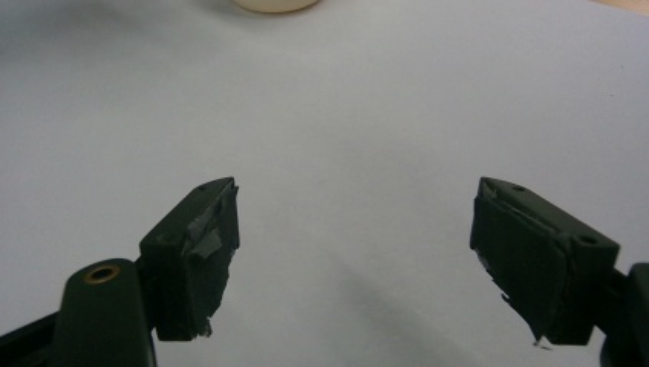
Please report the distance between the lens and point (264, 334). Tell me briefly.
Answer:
It's about 13.9 centimeters away.
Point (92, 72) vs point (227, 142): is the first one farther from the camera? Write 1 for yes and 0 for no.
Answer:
1
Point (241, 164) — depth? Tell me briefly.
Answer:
It's about 19.3 centimeters away.
